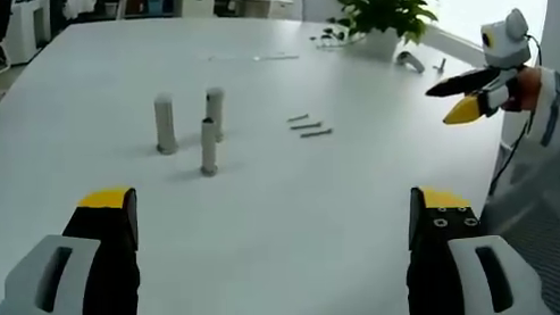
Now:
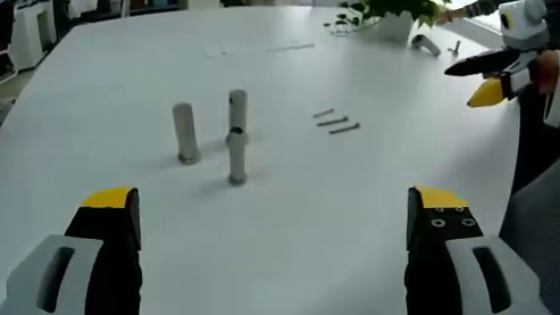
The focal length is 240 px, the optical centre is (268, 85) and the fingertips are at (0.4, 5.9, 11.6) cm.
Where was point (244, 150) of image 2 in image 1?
[215, 144]
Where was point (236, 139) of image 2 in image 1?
[207, 130]
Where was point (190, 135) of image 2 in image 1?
[169, 129]
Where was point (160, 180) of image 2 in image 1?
[139, 167]
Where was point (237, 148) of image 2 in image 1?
[209, 140]
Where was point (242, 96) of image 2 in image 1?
[219, 93]
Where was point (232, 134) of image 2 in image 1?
[203, 125]
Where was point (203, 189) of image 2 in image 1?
[177, 177]
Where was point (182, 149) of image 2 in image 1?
[160, 141]
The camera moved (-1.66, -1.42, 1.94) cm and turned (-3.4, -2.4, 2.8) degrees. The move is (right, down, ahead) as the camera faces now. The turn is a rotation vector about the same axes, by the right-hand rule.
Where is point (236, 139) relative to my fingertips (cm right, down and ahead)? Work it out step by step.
In image 1: (207, 130)
Lens distortion: small
Without the rotation = (207, 130) rotated by (3.4, 2.4, -2.8) degrees = (220, 118)
Parallax in y = 118 - 139 = -21 px
Pixels from centre = 118 - 85 = 33 px
Depth = (focal length * move down - pixels from centre * move ahead) / parallax = (240 * (-1.42) - 33 * 1.94) / (-21) = (-340.8 - 64.02) / (-21) = -404.82 / (-21) = 19.3 cm
Right of the camera = (x - centre x) * depth / focal length = (236 - 268) * 19.3 / 240 = -2.6 cm
Down from the camera = (y - centre y) * depth / focal length = (139 - 85) * 19.3 / 240 = 4.3 cm
Offset = (right, down, depth) - fingertips = (-2.6, 4.3, 19.3) - (0.4, 5.9, 11.6) = (-3.0, -1.6, 7.7) cm
Would closing now pinch that exact spot? no
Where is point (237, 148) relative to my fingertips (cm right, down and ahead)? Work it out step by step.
In image 1: (209, 140)
Lens distortion: small
Without the rotation = (209, 140) rotated by (3.4, 2.4, -2.8) degrees = (223, 127)
Parallax in y = 127 - 148 = -21 px
Pixels from centre = 127 - 85 = 42 px
Depth = (focal length * move down - pixels from centre * move ahead) / parallax = (240 * (-1.42) - 42 * 1.94) / (-21) = (-340.8 - 81.48) / (-21) = -422.28 / (-21) = 20.1 cm
Right of the camera = (x - centre x) * depth / focal length = (237 - 268) * 20.1 / 240 = -2.6 cm
Down from the camera = (y - centre y) * depth / focal length = (148 - 85) * 20.1 / 240 = 5.3 cm
Offset = (right, down, depth) - fingertips = (-2.6, 5.3, 20.1) - (0.4, 5.9, 11.6) = (-3.0, -0.6, 8.5) cm
Would closing now pinch that exact spot? no
